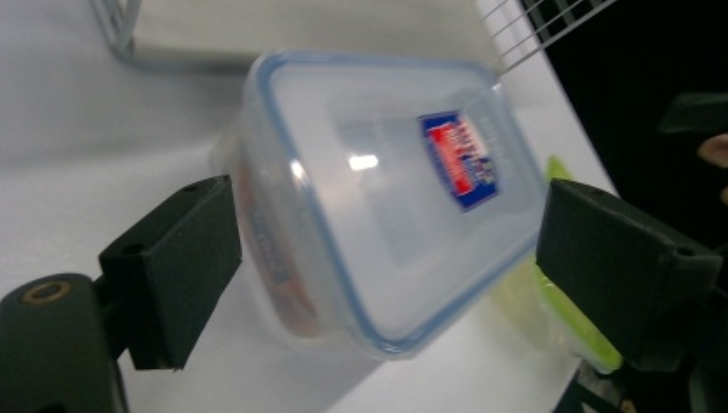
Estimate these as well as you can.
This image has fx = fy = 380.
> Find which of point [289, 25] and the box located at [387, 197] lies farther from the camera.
Point [289, 25] is deeper.
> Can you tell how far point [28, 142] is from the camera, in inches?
6 in, roughly.
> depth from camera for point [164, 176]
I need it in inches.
It's 7 in away.
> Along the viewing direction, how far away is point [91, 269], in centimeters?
About 14 cm.
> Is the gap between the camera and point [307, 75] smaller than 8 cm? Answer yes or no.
no
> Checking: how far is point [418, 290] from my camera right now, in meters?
About 0.15 m from the camera.
